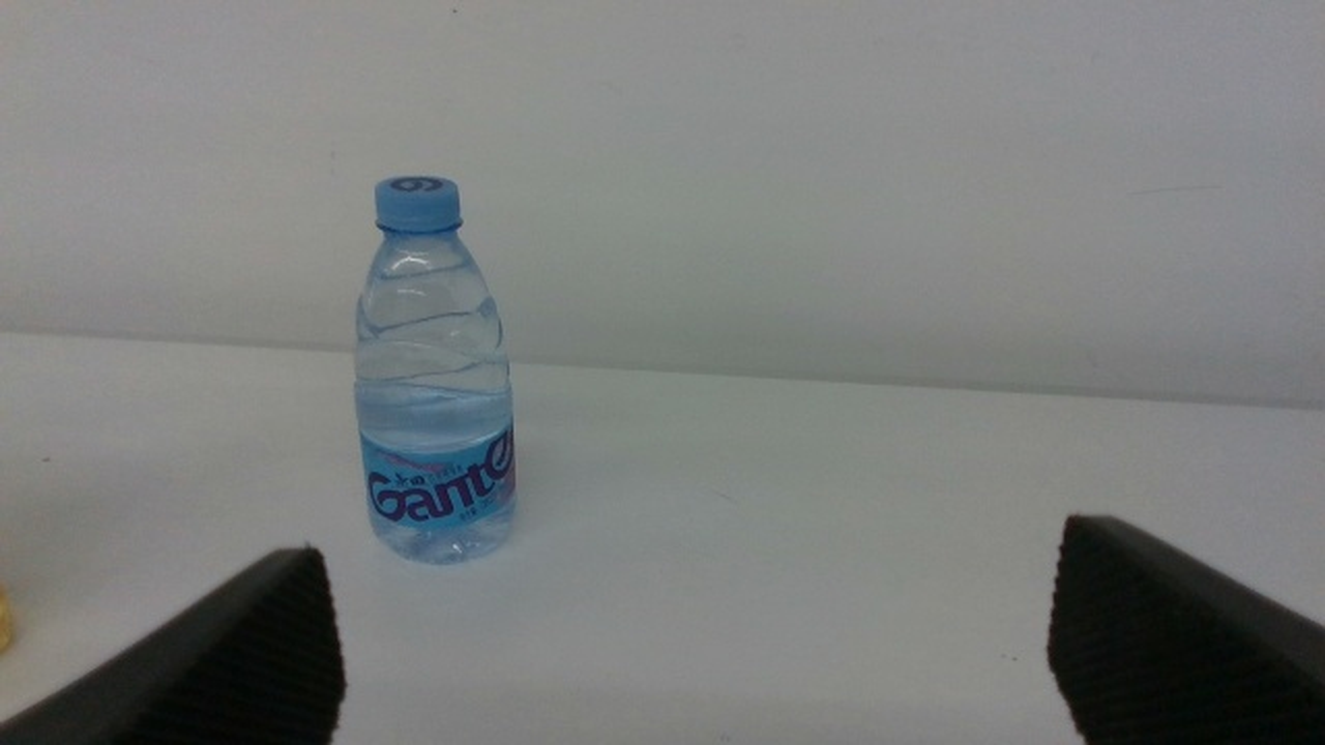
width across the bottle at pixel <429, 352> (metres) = 0.063
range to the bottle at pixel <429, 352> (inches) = 15.3
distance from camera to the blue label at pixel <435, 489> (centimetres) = 40.8
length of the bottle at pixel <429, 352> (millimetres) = 171
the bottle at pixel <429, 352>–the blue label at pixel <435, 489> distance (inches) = 2.4
